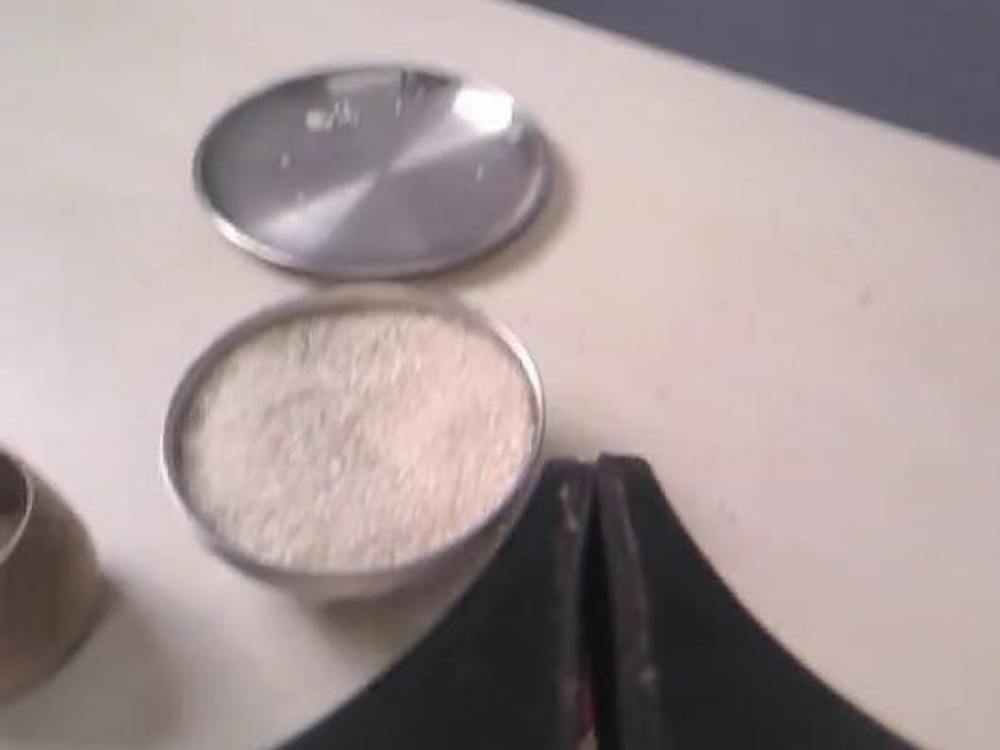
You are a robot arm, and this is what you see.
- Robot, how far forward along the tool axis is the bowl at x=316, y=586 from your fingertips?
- 15.0 cm
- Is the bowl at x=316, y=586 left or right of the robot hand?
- left
